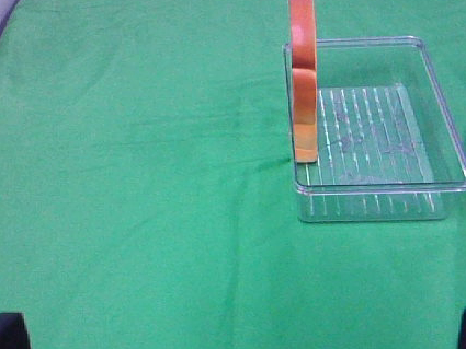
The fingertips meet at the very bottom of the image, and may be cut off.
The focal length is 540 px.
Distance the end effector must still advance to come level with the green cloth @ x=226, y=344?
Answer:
8.7 inches
